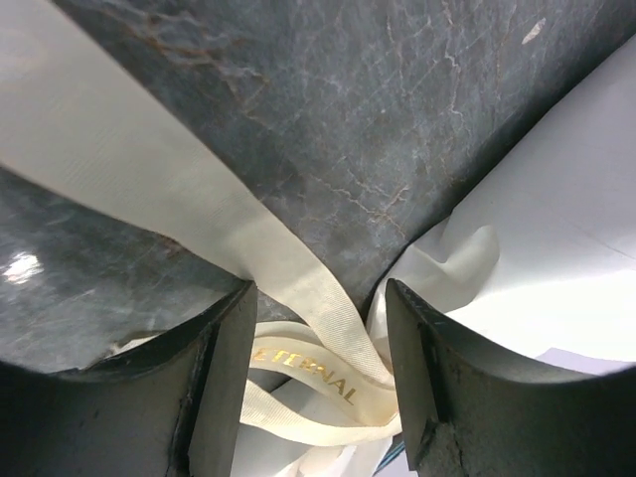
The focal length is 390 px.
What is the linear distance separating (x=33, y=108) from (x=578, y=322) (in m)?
0.19

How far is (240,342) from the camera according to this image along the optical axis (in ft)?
0.40

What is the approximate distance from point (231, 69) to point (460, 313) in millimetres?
145

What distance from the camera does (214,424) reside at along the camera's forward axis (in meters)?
0.09

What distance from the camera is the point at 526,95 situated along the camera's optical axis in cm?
17.6

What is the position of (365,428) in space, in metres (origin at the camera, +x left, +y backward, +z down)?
(-0.019, -0.177, 0.086)

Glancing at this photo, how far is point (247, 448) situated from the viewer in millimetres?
223

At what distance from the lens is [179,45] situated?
0.08 meters

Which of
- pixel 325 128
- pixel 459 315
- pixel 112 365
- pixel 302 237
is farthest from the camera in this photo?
pixel 459 315

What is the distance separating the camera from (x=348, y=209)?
153 mm

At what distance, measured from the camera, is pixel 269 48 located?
0.287 feet

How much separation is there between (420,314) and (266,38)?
0.257 feet

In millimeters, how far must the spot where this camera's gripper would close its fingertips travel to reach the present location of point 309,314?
37

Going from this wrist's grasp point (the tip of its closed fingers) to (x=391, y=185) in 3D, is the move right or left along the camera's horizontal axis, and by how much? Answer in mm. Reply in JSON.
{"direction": "right", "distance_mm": 29}

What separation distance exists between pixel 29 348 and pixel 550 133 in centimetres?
20.9

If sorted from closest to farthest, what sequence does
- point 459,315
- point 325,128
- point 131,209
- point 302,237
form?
point 131,209 → point 325,128 → point 302,237 → point 459,315

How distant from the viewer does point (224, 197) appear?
11.0cm

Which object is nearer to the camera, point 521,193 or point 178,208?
point 178,208

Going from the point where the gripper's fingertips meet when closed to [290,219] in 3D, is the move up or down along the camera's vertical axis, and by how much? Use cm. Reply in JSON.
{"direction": "up", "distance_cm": 2.6}

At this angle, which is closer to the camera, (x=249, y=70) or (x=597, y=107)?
(x=249, y=70)

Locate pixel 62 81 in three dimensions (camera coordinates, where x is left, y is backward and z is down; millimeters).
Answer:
(46, -68, -28)

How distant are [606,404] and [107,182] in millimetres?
95

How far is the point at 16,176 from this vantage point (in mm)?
74

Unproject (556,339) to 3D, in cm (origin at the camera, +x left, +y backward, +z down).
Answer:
(-10.8, -17.9, 4.6)

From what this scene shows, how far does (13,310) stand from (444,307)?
0.527 ft

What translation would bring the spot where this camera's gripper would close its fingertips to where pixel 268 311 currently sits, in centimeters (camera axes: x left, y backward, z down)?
(2.2, -2.2, 1.3)
